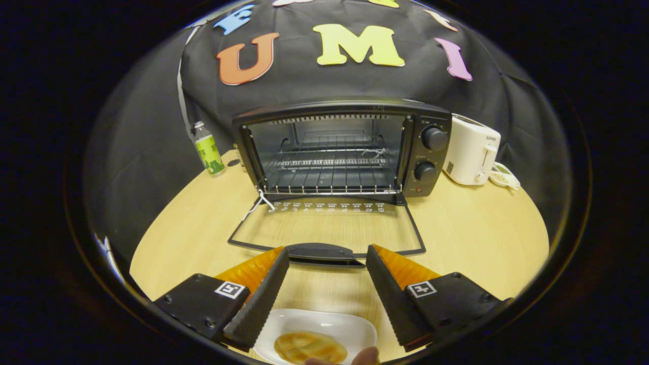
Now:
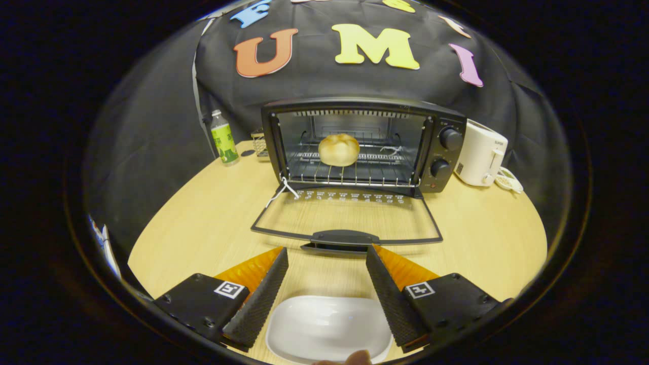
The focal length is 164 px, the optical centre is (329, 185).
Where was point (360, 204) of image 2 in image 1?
[341, 213]
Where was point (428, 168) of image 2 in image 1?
[411, 171]
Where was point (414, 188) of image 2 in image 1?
[396, 195]
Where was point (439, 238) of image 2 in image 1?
[422, 249]
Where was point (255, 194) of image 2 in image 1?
[238, 205]
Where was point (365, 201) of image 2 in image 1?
[344, 210]
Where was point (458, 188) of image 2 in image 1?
[449, 189]
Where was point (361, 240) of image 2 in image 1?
[335, 253]
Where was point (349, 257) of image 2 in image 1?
[331, 270]
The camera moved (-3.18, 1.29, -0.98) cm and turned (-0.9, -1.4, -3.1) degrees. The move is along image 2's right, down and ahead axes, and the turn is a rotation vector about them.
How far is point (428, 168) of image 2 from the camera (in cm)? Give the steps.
Same point in image 1: (411, 171)
Lens distortion: too large to triangulate
Depth by eye ≈ 24.0 cm
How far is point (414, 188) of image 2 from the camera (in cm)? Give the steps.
Same point in image 1: (396, 195)
Lens distortion: too large to triangulate
Depth by eye ≈ 25.6 cm
